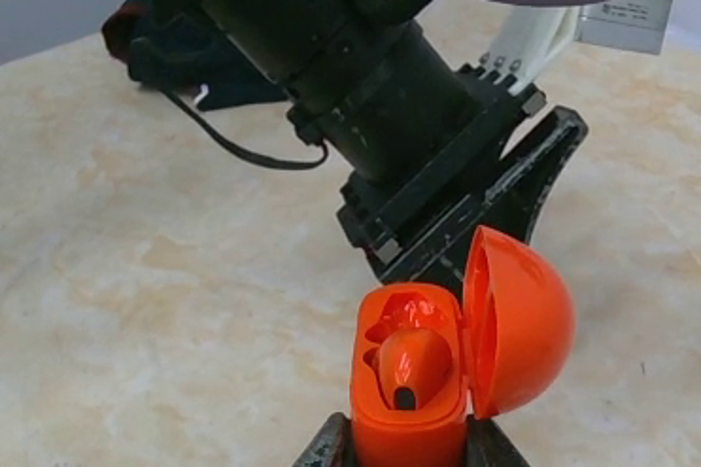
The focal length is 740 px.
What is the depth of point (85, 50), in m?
0.637
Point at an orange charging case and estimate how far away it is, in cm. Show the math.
Location: (433, 352)
Opposite edges: (355, 453), (537, 254)
Size in the image = √((537 − 355)² + (453 − 254)²) = 270 px
Physical size ≈ 4.8 cm
Distance = focal length × physical size / size in the image = 740 × 4.8 / 270 = 13.2 cm
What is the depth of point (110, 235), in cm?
45.0
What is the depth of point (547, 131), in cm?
28.5
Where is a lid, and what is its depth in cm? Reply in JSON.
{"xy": [518, 309], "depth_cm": 12.2}
